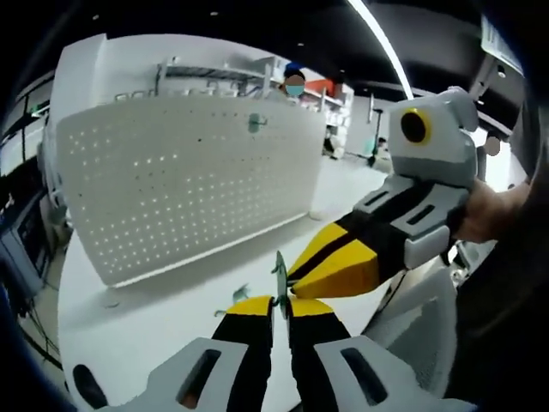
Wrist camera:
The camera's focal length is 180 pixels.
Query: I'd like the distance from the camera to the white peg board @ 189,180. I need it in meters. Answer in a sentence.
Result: From the viewpoint of this photo, the white peg board @ 189,180 is 0.330 meters away.
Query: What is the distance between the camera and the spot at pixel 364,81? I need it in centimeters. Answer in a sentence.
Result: The z-distance from the camera to the spot at pixel 364,81 is 346.9 centimeters.
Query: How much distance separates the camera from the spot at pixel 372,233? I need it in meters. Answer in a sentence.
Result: The spot at pixel 372,233 has a depth from the camera of 0.093 meters.
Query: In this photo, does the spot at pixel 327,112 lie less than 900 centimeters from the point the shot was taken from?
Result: Yes.
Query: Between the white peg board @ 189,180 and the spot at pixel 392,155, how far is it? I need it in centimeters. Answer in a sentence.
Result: From the spot at pixel 392,155 to the white peg board @ 189,180 it is 34.0 centimeters.
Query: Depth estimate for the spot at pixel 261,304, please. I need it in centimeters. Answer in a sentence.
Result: From where the picture was taken, the spot at pixel 261,304 is about 8.9 centimeters away.
